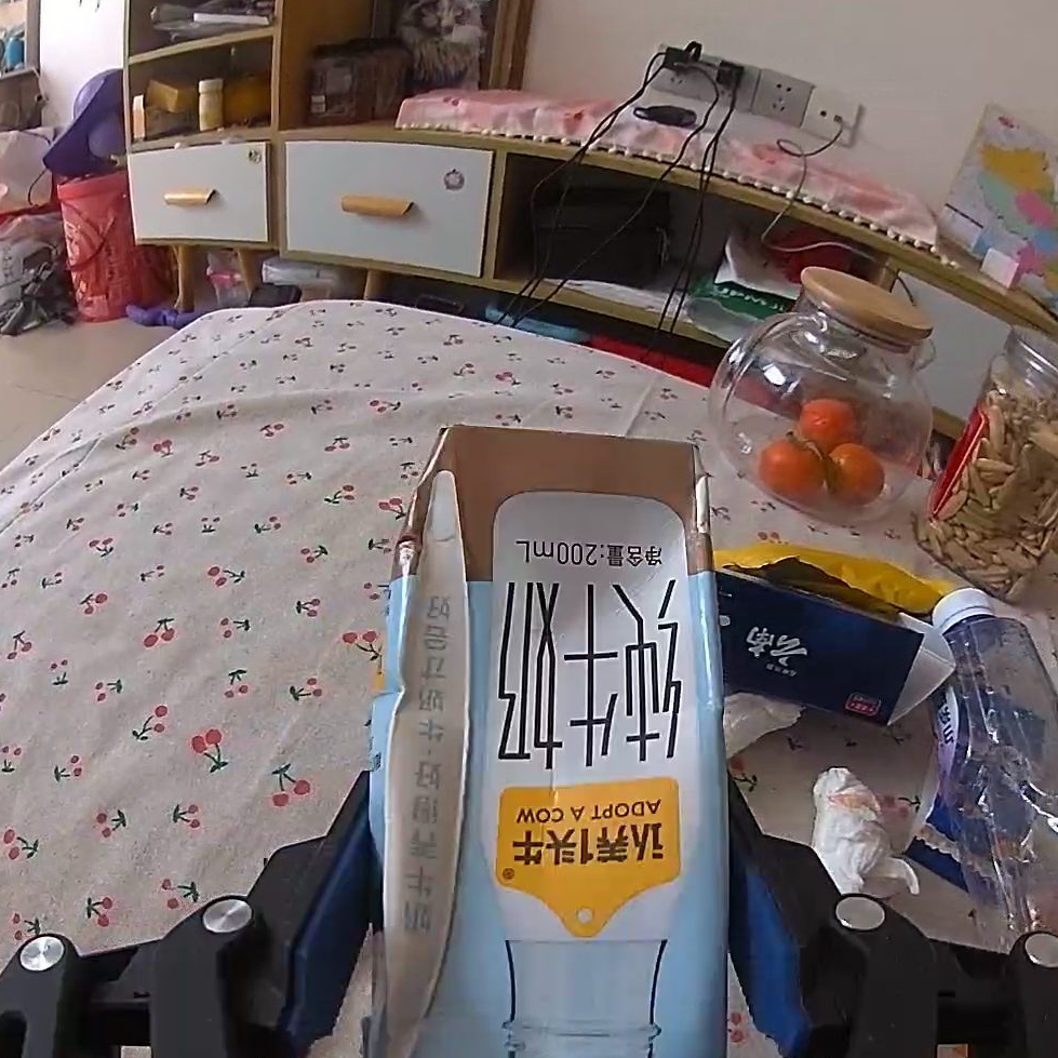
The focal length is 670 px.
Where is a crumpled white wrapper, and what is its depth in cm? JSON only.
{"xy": [853, 835], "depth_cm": 20.4}
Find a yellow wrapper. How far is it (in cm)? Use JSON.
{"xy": [841, 566], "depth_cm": 28.4}
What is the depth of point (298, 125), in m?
0.81
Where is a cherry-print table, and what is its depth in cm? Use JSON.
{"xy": [102, 642], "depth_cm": 24.6}
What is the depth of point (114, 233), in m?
1.01
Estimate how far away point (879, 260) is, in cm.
70.8
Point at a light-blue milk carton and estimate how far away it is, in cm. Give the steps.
Location: (559, 772)
Endpoints: (369, 786), (725, 795)
Size in pixels = √((725 - 369)² + (795 - 786)²) = 356 px
Real size ≈ 5.3 cm
Depth = focal length × real size / size in pixels = 670 × 5.3 / 356 = 10.0 cm
